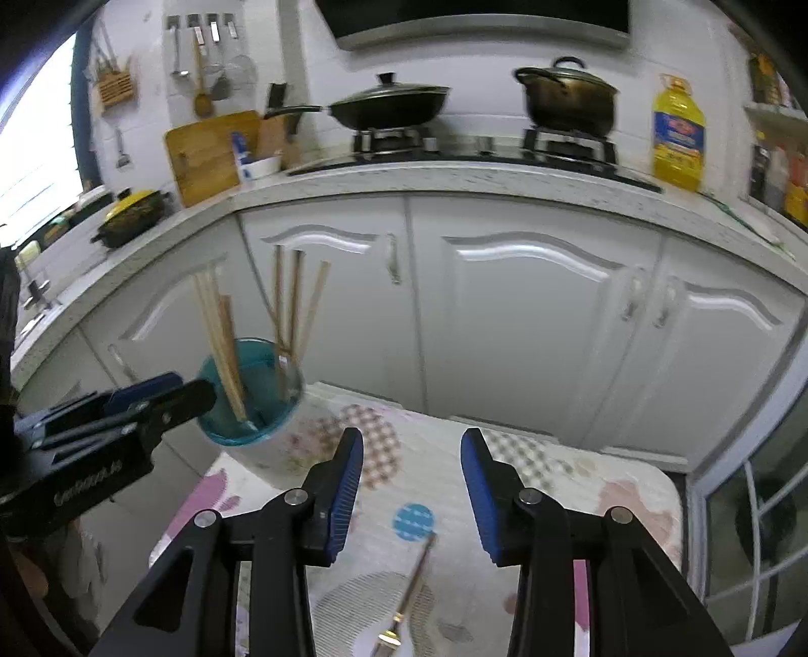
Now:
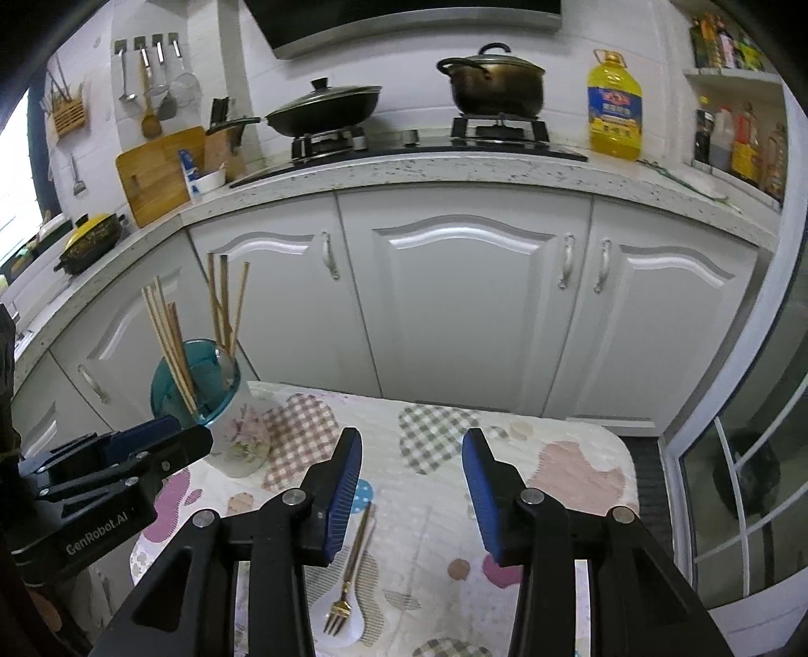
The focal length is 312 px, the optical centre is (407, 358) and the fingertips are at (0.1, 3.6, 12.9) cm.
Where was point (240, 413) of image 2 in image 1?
[298, 426]
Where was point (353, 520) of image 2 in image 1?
[410, 547]
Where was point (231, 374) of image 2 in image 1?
[293, 384]
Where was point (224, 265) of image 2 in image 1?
[298, 262]
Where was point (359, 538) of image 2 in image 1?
[418, 569]
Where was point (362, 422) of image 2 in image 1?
[423, 442]
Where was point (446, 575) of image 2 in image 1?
[501, 609]
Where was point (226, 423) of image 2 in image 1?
[283, 438]
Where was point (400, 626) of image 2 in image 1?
out of view
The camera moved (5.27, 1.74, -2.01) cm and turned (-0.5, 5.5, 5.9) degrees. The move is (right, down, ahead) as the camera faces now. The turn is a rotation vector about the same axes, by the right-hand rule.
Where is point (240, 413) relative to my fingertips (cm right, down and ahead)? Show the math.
In image 1: (298, 426)
Lens distortion: too large to triangulate
Estimated depth ≈ 29.1 cm
Right of the camera ≈ -17.6 cm
Down from the camera ≈ 5.7 cm
From the fingertips = (right, down, depth) - fingertips = (-17.6, 5.7, 29.1) - (0.1, 3.6, 12.9) = (-17.7, 2.1, 16.2) cm
Would the fingertips close on that exact spot? no
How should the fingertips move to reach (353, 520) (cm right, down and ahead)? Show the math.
In image 1: (410, 547)
Lens distortion: too large to triangulate
Estimated depth ≈ 28.6 cm
Right of the camera ≈ -5.5 cm
Down from the camera ≈ 16.5 cm
From the fingertips = (right, down, depth) - fingertips = (-5.5, 16.5, 28.6) - (0.1, 3.6, 12.9) = (-5.6, 12.9, 15.7) cm
Would the fingertips close on that exact spot? no
